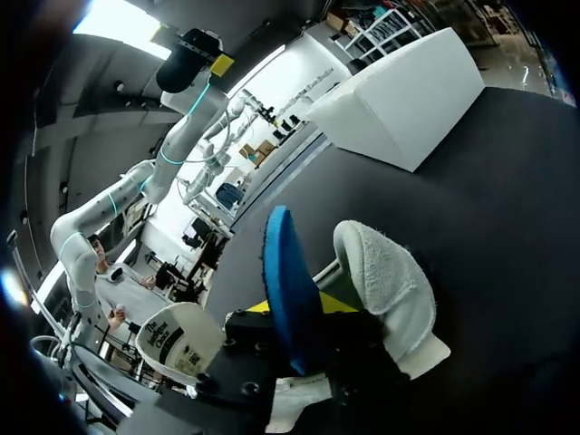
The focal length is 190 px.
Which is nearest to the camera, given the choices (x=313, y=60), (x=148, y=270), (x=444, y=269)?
(x=444, y=269)

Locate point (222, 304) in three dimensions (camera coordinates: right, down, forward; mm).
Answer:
(-225, 224, 459)

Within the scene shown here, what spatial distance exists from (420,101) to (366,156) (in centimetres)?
19.5

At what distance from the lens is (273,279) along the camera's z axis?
78 mm

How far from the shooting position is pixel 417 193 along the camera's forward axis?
0.210 metres

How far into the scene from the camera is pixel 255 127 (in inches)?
146.85

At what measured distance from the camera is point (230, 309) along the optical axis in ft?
1.313

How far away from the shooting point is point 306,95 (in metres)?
3.314

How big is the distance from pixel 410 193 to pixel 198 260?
1844mm

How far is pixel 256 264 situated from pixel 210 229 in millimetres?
1919

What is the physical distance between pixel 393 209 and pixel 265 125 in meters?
4.190

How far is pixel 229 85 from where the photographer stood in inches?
129.66

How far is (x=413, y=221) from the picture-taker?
0.191 meters

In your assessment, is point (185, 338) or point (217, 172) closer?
point (185, 338)

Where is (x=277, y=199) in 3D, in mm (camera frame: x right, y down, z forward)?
(-94, -84, 686)

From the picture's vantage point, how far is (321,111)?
1.155 ft

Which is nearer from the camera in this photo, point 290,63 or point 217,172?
point 217,172

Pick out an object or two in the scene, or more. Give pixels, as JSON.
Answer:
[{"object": "blue insole", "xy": [284, 273]}]
